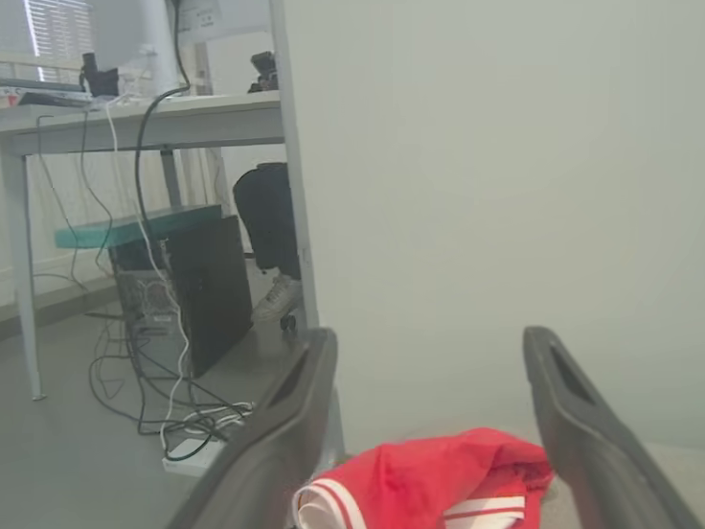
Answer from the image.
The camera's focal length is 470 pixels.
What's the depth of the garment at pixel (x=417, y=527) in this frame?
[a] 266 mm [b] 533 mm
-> [a] 266 mm
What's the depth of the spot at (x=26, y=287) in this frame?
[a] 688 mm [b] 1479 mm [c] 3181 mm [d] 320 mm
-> [b] 1479 mm
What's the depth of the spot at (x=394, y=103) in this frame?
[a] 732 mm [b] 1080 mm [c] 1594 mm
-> [a] 732 mm
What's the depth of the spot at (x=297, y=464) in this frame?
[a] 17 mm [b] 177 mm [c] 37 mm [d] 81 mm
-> [d] 81 mm
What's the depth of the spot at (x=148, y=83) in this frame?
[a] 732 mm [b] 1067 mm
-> [b] 1067 mm
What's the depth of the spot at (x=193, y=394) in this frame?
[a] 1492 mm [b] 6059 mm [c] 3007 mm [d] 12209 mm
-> [a] 1492 mm
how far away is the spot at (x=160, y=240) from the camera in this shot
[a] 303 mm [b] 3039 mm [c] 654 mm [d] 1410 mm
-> [d] 1410 mm
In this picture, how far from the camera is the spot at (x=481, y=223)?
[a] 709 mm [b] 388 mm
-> [a] 709 mm
